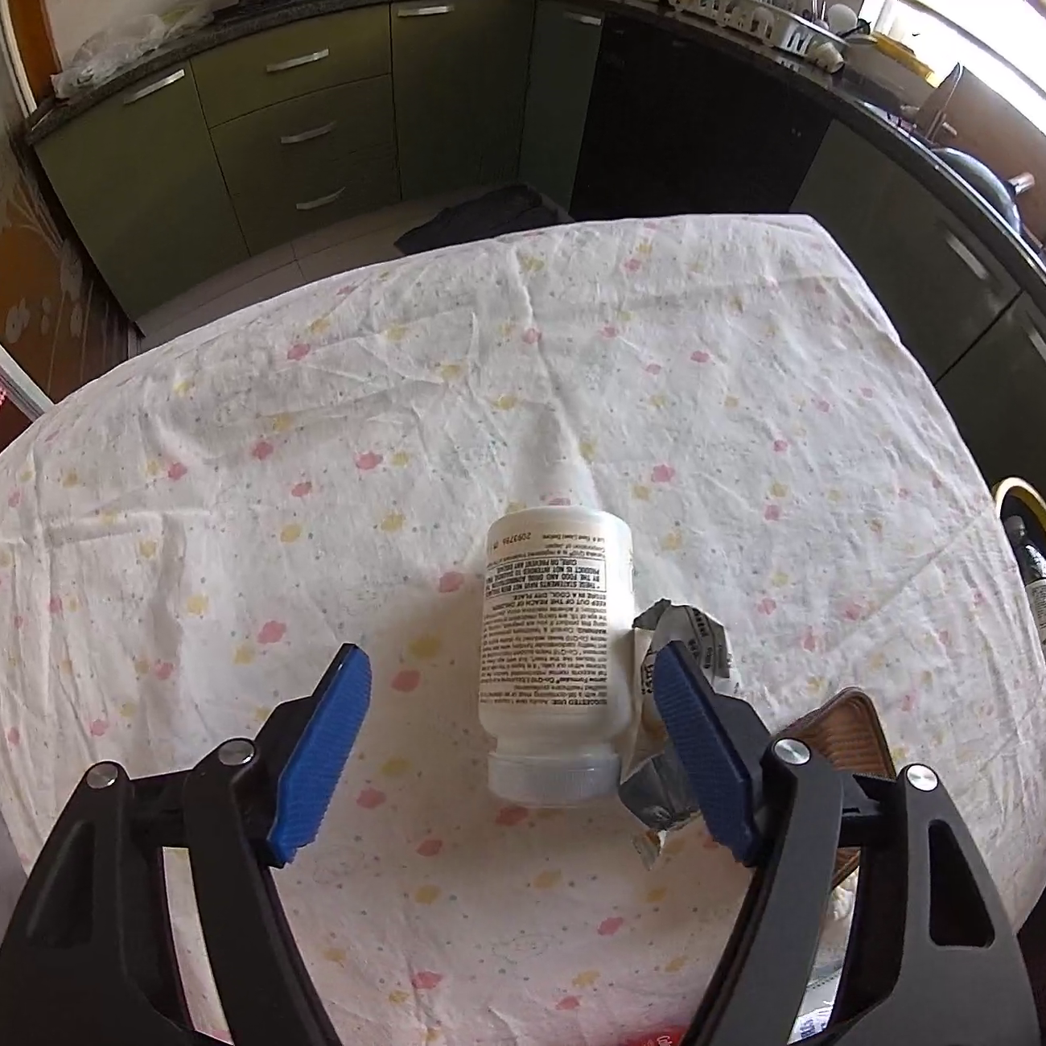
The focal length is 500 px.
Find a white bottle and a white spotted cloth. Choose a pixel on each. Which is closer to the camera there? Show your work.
White bottle: pixel (557, 706), depth ≈ 12.3 cm
White spotted cloth: pixel (293, 481), depth ≈ 18.8 cm
Comparison: 12.3 < 18.8
Answer: white bottle
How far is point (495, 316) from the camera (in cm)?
21.0
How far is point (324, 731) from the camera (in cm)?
8.5
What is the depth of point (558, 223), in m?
1.303
